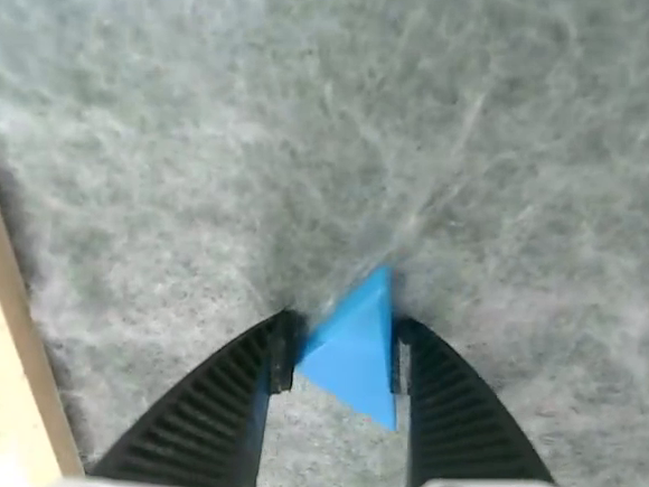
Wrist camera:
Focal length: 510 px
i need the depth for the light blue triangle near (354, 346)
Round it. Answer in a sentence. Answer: In this image, the depth of the light blue triangle near (354, 346) is roughly 12 cm.
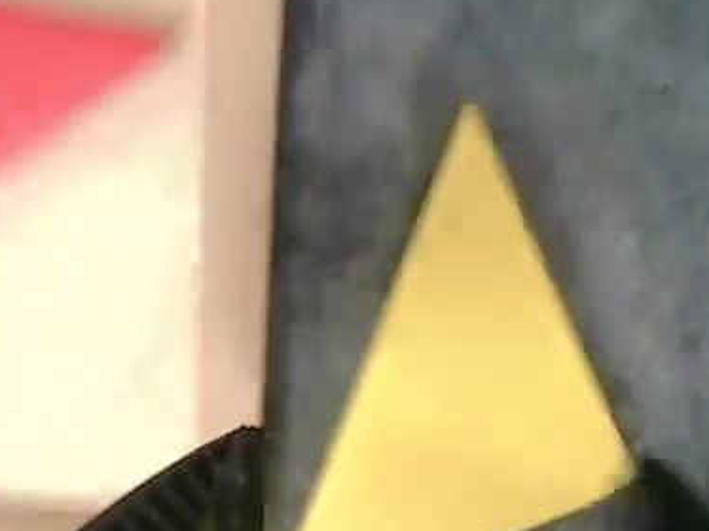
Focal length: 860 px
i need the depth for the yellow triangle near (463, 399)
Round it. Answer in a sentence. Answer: In this image, the depth of the yellow triangle near (463, 399) is roughly 14 cm.
